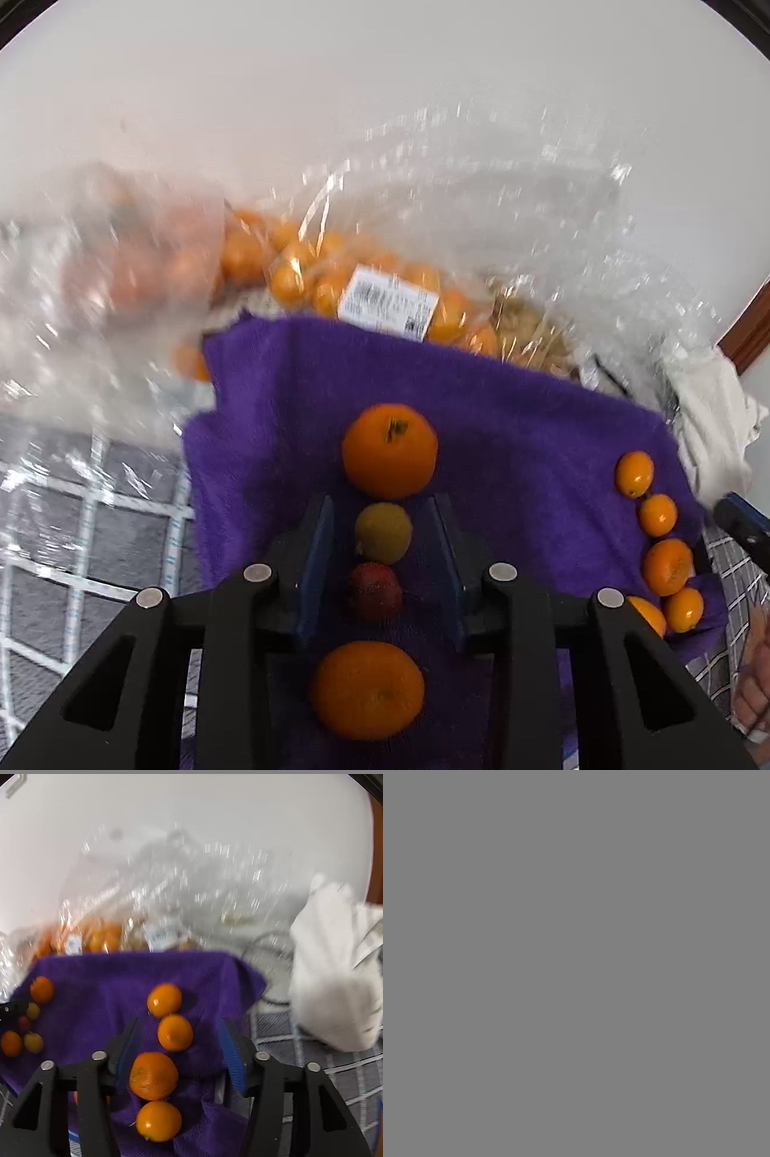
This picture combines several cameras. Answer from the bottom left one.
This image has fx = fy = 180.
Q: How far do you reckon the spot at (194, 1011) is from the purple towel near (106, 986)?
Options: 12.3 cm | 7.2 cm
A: 12.3 cm
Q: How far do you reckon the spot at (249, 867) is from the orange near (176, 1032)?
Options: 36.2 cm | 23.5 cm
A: 23.5 cm
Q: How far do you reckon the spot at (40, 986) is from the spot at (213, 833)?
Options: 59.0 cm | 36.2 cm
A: 36.2 cm
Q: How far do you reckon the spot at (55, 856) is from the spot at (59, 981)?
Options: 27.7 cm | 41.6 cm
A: 27.7 cm
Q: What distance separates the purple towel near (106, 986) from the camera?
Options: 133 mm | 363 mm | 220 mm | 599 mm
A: 220 mm
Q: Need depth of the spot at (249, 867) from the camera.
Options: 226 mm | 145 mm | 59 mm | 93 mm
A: 226 mm
